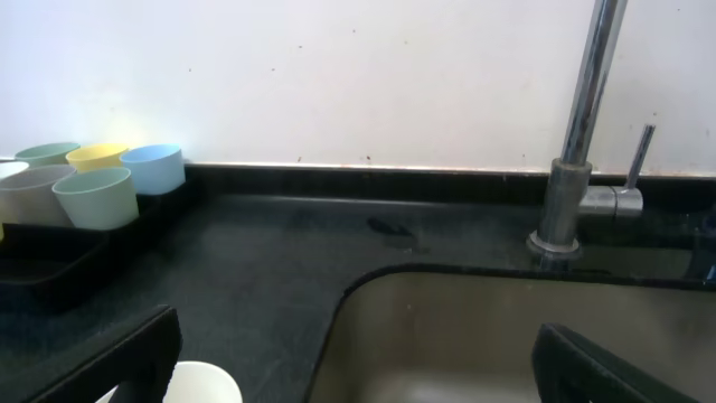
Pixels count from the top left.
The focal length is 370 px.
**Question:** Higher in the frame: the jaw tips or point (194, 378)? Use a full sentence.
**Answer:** In the frame, the jaw tips appear higher than point (194, 378).

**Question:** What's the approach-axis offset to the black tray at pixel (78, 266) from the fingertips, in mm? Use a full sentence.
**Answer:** Moving straight along its axis, the tool tip reaches the level of the black tray at pixel (78, 266) after 204 millimeters.

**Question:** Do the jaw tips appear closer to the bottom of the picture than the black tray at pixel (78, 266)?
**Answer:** Yes.

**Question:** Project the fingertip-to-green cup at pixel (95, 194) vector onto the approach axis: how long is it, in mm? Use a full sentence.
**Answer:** Only counting the approach direction, the green cup at pixel (95, 194) is forward of the fingertip plane by 274 millimeters.

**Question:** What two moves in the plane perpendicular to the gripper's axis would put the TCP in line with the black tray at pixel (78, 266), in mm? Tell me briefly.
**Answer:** Move the gripper 270 millimeters left and 141 millimeters down.

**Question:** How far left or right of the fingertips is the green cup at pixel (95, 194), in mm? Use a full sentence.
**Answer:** I need to move sideways to line up with the green cup at pixel (95, 194), and the move is 285 millimeters left.

